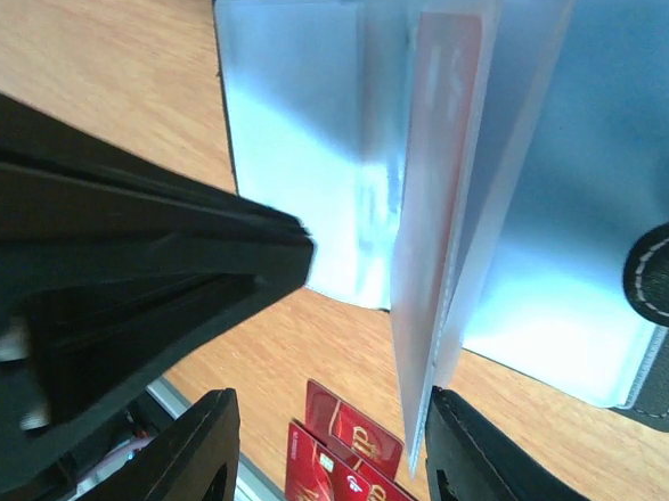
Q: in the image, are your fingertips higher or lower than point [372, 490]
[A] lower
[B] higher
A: [B] higher
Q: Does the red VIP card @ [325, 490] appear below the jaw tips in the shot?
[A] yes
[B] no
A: [A] yes
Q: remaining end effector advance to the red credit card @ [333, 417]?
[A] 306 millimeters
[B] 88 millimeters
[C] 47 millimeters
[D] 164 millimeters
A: [B] 88 millimeters
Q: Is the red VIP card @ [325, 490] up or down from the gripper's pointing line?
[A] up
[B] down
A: [B] down
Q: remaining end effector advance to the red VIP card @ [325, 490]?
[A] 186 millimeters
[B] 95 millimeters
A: [B] 95 millimeters
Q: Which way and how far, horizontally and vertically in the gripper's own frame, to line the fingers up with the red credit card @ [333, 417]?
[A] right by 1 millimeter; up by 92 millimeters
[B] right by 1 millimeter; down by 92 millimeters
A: [B] right by 1 millimeter; down by 92 millimeters
